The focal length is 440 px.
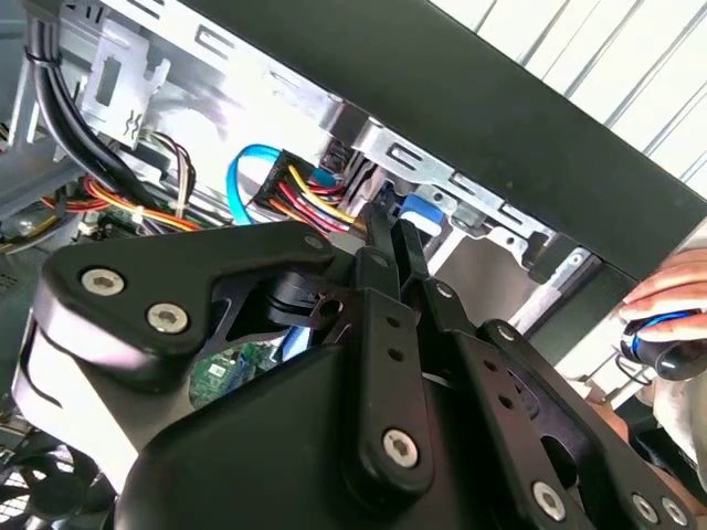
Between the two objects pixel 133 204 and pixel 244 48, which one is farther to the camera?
pixel 133 204

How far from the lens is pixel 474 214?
0.559 feet

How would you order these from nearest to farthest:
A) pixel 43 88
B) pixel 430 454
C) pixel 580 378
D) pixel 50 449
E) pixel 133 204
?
1. pixel 430 454
2. pixel 43 88
3. pixel 133 204
4. pixel 50 449
5. pixel 580 378

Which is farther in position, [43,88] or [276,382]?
[43,88]

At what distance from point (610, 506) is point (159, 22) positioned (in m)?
0.16

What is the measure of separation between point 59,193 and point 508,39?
30.9cm

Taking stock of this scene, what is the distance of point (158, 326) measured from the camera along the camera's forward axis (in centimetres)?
7.0

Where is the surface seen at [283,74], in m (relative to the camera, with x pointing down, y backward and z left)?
(-0.058, -0.135, 0.021)

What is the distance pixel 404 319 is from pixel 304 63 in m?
0.09

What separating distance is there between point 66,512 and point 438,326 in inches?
14.20

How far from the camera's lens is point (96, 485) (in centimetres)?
34.6

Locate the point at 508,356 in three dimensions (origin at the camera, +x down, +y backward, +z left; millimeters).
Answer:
(24, -111, -40)

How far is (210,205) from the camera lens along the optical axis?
0.34 m

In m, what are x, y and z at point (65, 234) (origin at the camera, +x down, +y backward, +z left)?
(-0.022, -0.343, 0.227)

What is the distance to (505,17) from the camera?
28.0 cm

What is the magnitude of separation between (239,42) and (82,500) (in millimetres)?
366

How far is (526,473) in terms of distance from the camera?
0.07 meters

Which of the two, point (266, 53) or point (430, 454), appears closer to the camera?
point (430, 454)

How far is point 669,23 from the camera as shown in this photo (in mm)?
282

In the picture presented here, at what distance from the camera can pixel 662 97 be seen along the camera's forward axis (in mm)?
304

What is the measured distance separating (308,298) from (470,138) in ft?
0.24

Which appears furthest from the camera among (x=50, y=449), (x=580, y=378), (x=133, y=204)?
(x=580, y=378)

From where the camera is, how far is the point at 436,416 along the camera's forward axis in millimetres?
85
